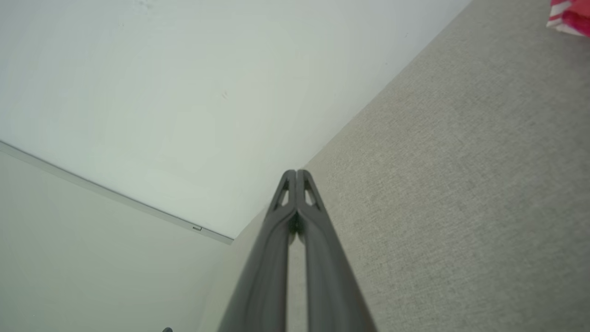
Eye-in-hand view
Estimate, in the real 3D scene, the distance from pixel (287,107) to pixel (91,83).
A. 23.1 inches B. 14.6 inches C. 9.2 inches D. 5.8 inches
A.
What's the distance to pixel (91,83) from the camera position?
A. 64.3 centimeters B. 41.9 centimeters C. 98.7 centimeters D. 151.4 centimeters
A.
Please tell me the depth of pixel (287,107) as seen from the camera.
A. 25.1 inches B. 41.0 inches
A.
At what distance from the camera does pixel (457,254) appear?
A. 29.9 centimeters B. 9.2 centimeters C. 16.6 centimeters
C.
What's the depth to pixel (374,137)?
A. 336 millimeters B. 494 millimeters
A.
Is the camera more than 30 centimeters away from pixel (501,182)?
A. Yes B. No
B.
